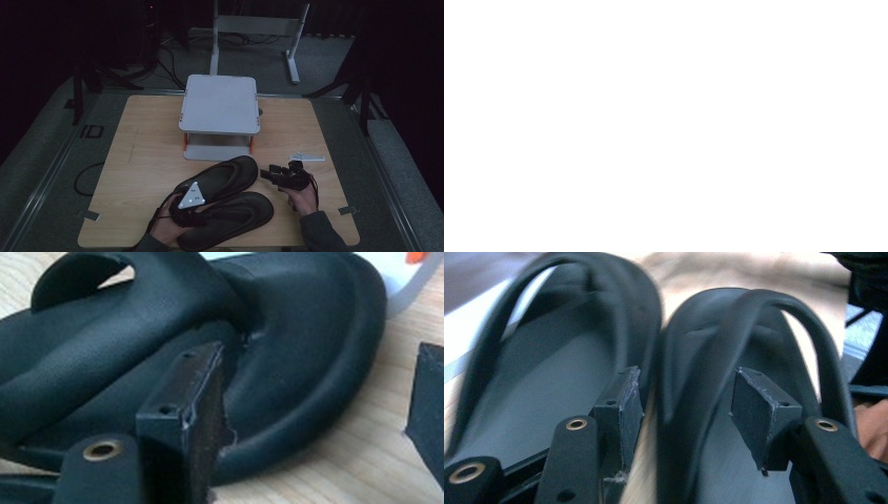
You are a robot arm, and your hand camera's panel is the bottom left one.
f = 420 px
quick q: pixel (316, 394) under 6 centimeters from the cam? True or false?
False.
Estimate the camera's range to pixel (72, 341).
17.2 centimeters.
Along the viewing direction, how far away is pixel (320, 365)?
15.0 centimeters.
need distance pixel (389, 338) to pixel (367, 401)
3.2 centimeters.
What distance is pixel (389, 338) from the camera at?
17.4 centimeters.
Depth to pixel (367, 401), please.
16.4 centimeters.
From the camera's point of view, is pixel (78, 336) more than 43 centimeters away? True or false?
False.
